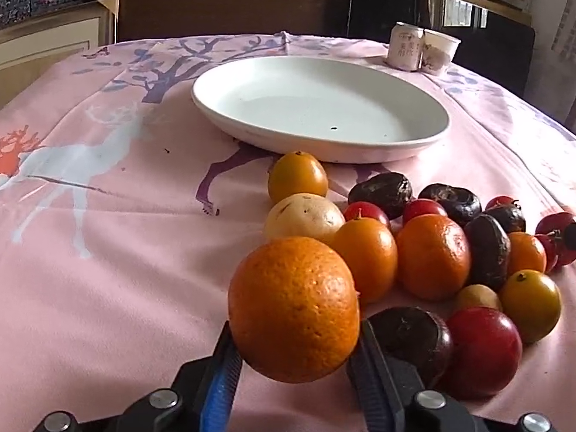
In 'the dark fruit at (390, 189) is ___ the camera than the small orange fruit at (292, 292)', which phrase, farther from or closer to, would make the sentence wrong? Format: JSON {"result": "closer to"}
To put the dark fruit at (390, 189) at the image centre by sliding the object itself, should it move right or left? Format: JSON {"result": "left"}
